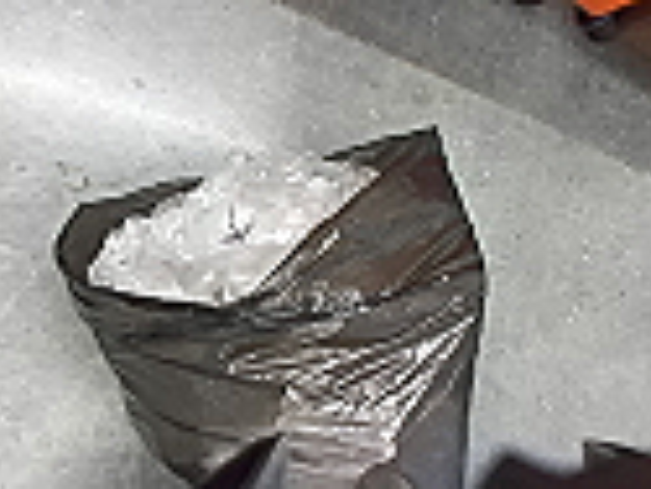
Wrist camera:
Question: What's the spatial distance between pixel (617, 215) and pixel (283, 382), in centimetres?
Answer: 75.6

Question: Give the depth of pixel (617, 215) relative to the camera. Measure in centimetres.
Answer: 80.5

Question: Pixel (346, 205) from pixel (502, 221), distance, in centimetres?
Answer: 45.4

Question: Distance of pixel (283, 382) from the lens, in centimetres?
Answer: 29.5

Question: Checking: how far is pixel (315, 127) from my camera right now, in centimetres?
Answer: 54.4

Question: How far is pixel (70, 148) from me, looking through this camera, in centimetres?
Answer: 44.3

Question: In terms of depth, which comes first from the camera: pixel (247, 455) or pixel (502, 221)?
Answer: pixel (247, 455)

